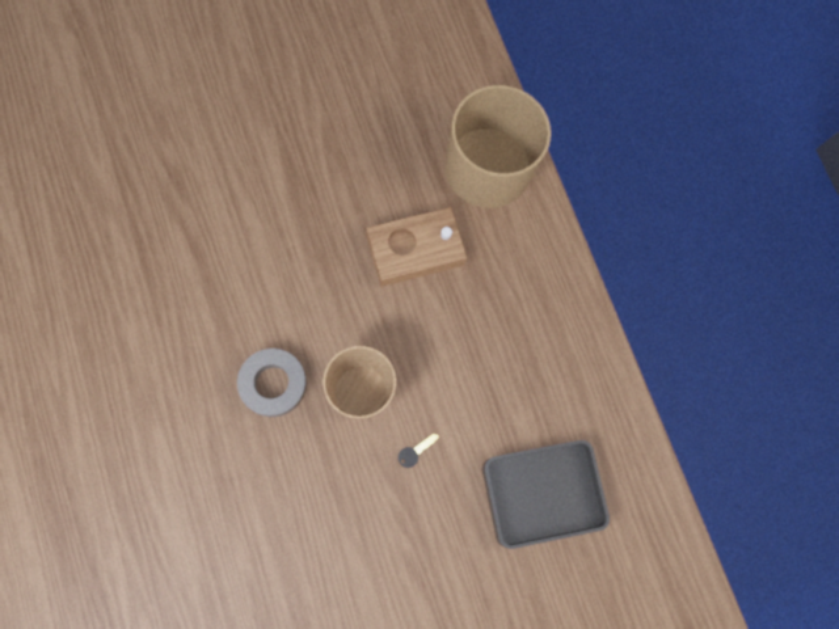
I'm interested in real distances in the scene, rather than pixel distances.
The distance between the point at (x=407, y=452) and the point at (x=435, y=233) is 21.0 cm.
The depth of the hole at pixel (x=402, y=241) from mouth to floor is 1.2 cm.
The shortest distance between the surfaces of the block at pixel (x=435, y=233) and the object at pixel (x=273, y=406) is 10.8 cm.
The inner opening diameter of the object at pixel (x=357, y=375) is 5.9 cm.
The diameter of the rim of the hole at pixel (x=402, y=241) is 2.7 cm.
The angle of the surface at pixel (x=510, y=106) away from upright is 1 deg.
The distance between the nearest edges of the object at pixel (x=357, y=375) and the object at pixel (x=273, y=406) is 2.4 cm.
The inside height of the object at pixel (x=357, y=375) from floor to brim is 6.2 cm.
